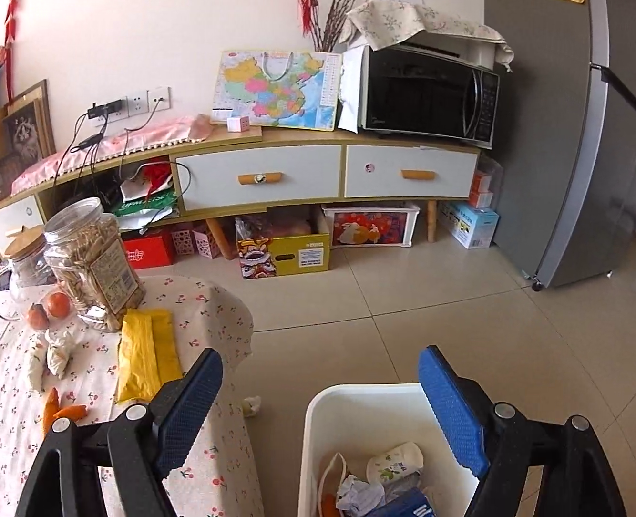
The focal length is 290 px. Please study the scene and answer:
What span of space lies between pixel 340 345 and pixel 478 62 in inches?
36.70

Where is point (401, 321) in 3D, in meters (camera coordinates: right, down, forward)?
(0.228, 0.169, 0.766)

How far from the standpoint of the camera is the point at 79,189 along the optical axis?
0.73 metres

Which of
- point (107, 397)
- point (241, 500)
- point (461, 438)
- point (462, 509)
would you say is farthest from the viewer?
point (462, 509)

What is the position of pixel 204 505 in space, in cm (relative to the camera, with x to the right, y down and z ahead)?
(-9.3, 19.7, 16.1)

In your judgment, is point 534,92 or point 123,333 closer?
point 123,333

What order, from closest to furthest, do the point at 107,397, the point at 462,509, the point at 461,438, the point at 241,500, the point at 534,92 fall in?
the point at 461,438, the point at 241,500, the point at 107,397, the point at 462,509, the point at 534,92

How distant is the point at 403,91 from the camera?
69.2cm

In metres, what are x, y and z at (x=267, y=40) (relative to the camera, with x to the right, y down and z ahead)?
(-0.175, -0.751, 0.796)

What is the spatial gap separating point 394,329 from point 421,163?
0.52 metres

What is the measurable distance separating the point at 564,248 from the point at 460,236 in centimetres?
45.8

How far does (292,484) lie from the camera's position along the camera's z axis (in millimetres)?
423

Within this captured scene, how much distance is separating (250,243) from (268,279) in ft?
0.44

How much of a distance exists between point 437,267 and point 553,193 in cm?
50.2

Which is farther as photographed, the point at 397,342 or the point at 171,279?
the point at 397,342

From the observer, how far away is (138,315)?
0.30 meters

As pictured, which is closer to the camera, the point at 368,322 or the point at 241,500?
the point at 241,500

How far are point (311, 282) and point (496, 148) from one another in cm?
89.9

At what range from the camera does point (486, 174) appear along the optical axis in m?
0.96

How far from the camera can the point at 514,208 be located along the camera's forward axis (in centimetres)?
93.0

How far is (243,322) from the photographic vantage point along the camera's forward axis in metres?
0.49

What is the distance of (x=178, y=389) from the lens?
0.08m

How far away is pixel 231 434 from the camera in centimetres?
25.3
